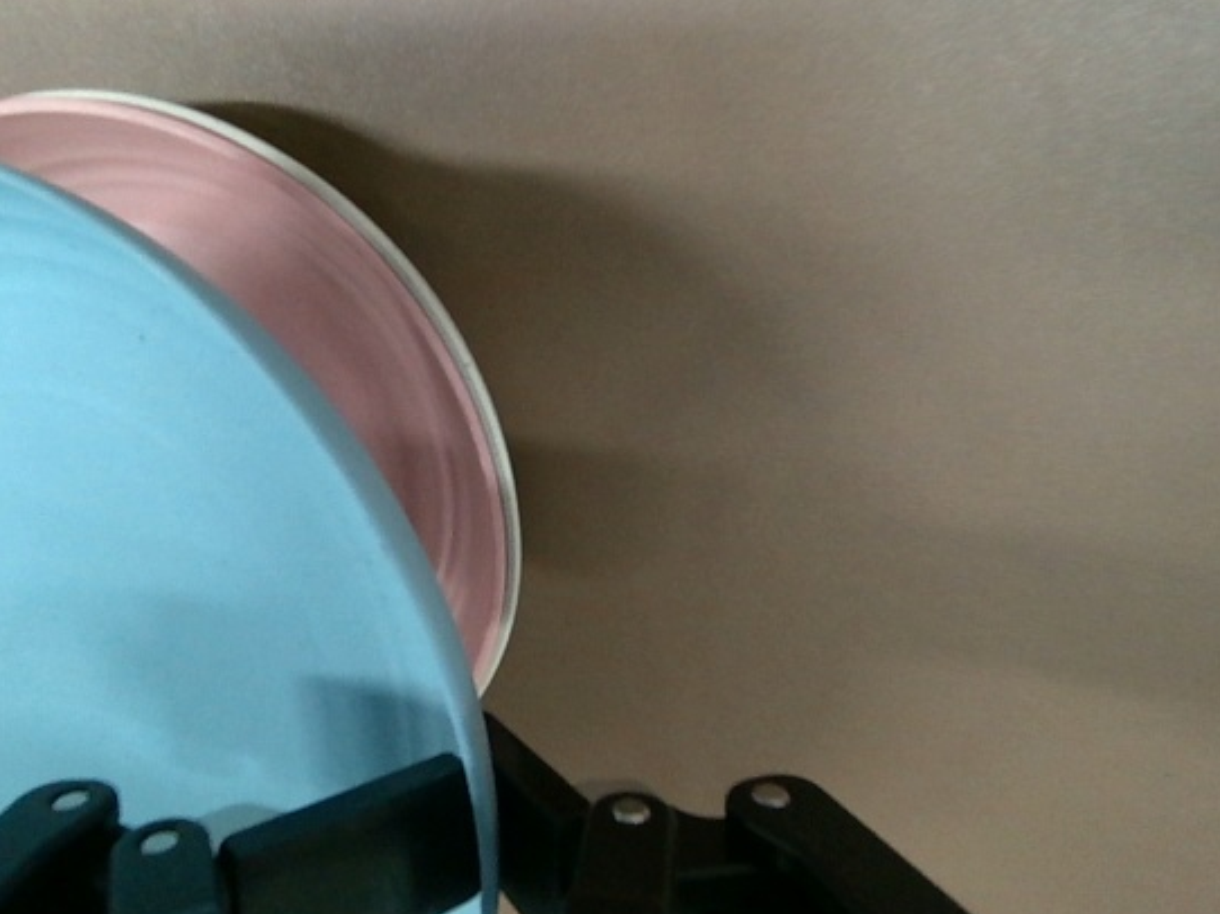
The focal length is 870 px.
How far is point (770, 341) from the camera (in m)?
0.20
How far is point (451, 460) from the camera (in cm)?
20.0
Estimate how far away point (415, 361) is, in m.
0.20
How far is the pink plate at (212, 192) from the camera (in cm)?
19.3
